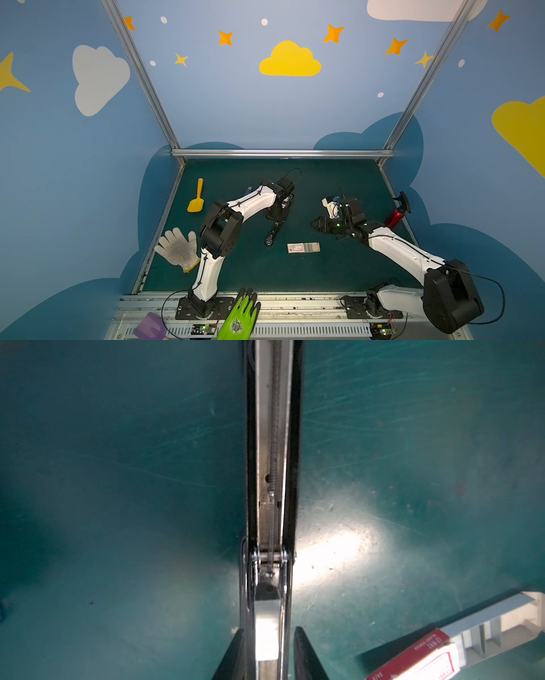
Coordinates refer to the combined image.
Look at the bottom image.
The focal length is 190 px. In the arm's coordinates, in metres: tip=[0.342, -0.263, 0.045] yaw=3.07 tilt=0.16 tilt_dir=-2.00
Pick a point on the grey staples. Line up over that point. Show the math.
Grey staples: at (484, 636)
Going straight down, the gripper lands at: (268, 631)
Error right in the image ≈ 0.172 m
Error up in the image ≈ -0.048 m
Image right, in the arm's axes = (cos(yaw), sin(yaw)) = (cos(3.07), sin(3.07)) = (-0.997, 0.072)
Image up, in the arm's axes = (-sin(yaw), cos(yaw)) = (-0.072, -0.997)
Move = error right × image right + error up × image up = 0.172 × (-0.997, 0.072) + (-0.048) × (-0.072, -0.997) = (-0.168, 0.060) m
New position = tip + move = (0.342, -0.263) + (-0.168, 0.060) = (0.174, -0.203) m
Length of the move = √((-0.168)² + 0.060²) = 0.178 m
Lined up to begin with (within 0.02 m)? 0.178 ≥ 0.02, so no
